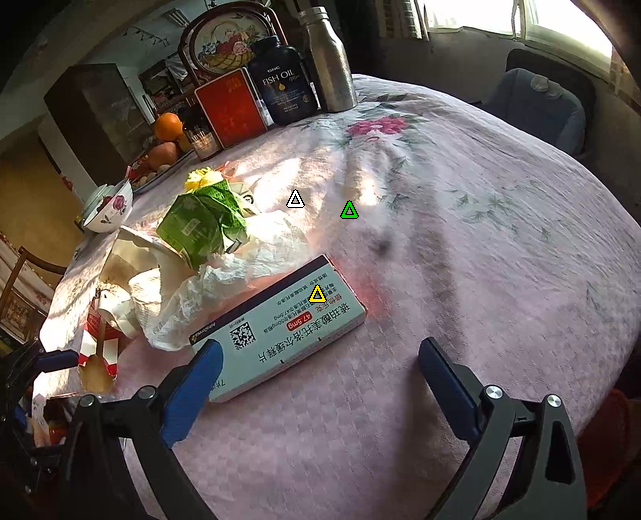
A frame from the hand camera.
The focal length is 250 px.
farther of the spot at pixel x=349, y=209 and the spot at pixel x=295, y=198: the spot at pixel x=295, y=198
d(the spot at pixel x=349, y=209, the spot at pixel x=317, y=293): 8.7 cm
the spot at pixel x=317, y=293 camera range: 13.7 cm
